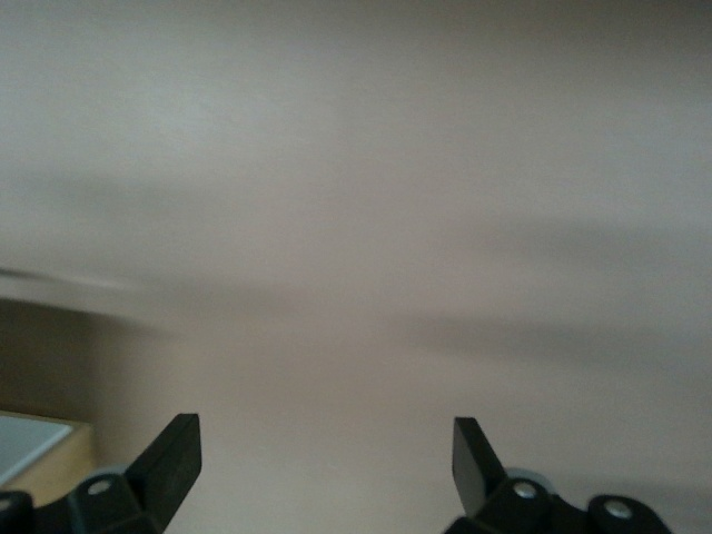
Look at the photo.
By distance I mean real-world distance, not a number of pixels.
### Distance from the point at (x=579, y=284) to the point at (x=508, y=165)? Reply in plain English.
Around 12.1 centimeters, point to point.

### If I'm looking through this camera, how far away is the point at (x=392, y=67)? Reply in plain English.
It's roughly 35.0 centimeters from the lens.

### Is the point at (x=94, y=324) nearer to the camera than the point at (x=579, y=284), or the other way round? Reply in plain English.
Going with the point at (x=579, y=284).

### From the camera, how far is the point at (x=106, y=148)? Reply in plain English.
It's roughly 39.2 centimeters from the lens.

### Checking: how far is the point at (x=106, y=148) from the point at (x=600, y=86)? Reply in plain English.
About 42.8 centimeters, straight-line.

